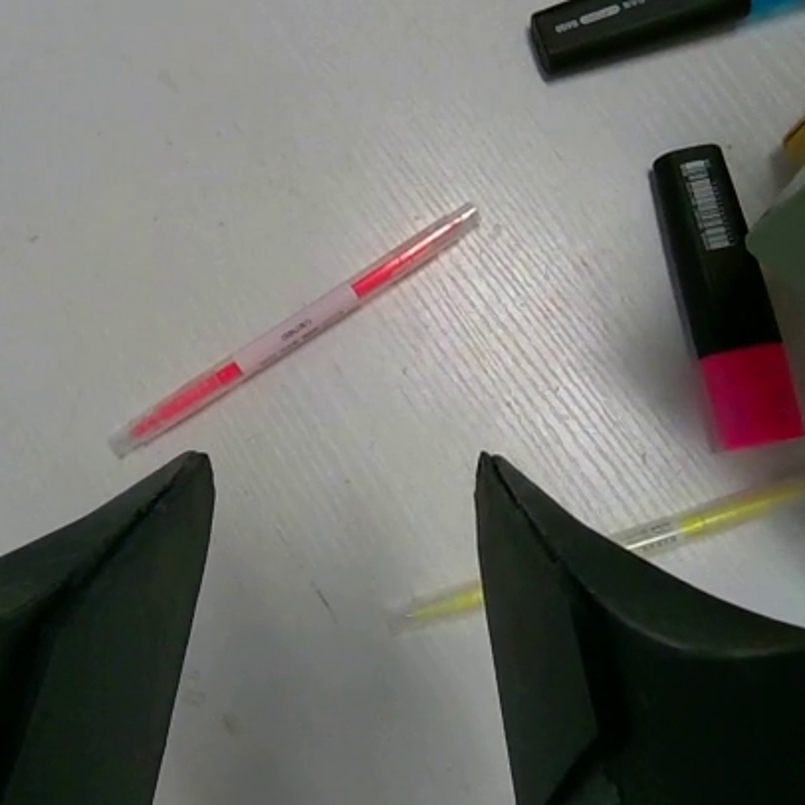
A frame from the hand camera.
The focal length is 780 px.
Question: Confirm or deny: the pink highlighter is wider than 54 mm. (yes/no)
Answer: no

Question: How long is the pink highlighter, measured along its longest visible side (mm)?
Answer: 103

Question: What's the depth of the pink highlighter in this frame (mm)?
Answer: 256

